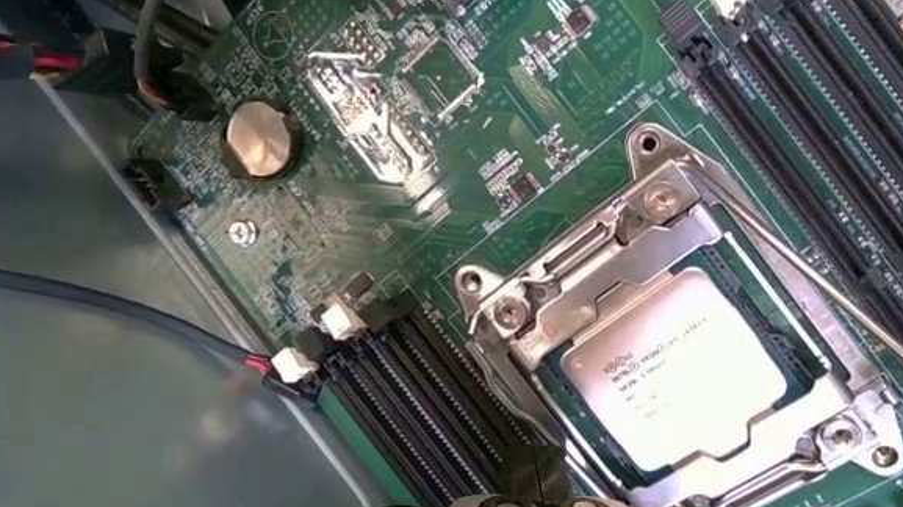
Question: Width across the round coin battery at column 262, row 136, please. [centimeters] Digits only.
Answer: 2.3

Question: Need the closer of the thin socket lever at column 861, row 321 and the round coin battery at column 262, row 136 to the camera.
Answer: thin socket lever

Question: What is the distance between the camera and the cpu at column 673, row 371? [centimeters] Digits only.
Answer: 15.0

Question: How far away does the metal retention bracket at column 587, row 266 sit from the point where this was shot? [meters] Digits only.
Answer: 0.152

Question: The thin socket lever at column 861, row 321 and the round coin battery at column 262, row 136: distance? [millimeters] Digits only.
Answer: 158

